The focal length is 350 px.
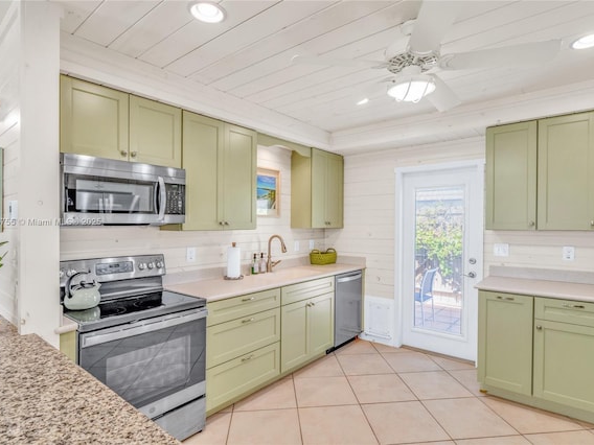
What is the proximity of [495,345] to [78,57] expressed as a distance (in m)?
3.61

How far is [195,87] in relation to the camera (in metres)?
2.71

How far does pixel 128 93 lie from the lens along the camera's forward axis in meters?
2.35

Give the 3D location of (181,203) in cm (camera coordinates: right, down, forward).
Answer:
(-84, -14, 258)

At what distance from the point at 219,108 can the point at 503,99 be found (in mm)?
2417

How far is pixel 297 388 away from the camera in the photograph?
304 cm

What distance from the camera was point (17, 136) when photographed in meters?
1.78

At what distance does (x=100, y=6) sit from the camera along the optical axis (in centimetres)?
181

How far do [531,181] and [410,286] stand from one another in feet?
5.49

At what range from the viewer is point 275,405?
9.02 feet

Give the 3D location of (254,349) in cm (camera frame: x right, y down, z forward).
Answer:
(-34, 102, 284)

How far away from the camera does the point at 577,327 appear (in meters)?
2.51

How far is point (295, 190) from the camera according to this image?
4098mm

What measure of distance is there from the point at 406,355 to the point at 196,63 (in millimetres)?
3408

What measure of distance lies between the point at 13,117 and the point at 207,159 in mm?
1266

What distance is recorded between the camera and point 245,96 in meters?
3.00

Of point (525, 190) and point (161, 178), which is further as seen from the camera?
point (525, 190)

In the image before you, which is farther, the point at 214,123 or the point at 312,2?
the point at 214,123

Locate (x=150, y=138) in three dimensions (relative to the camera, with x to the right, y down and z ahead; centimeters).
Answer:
(-103, -59, 248)

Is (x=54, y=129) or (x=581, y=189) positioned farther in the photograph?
(x=581, y=189)

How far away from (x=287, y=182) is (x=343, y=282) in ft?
4.32

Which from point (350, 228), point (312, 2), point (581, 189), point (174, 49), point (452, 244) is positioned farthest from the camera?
point (350, 228)

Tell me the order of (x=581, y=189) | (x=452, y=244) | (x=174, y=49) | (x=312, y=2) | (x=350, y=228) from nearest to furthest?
1. (x=312, y=2)
2. (x=174, y=49)
3. (x=581, y=189)
4. (x=452, y=244)
5. (x=350, y=228)
